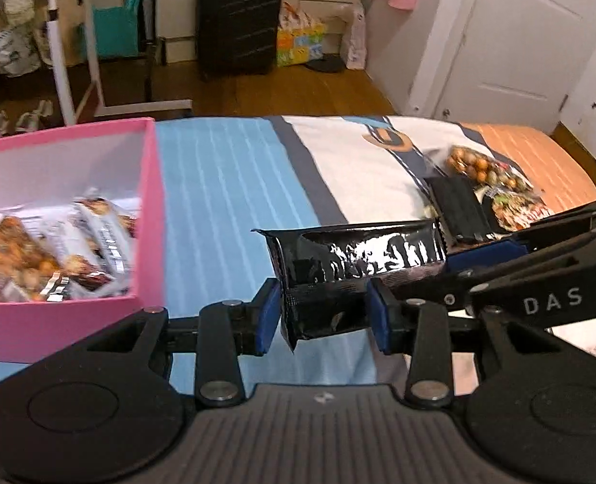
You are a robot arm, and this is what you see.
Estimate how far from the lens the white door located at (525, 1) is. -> 96.5 centimetres
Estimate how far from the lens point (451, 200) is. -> 39.7 centimetres
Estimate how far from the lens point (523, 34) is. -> 108.9 centimetres
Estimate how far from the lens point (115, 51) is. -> 111.8 centimetres
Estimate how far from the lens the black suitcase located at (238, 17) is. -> 124.6 centimetres
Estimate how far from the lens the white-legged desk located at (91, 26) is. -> 87.7 centimetres
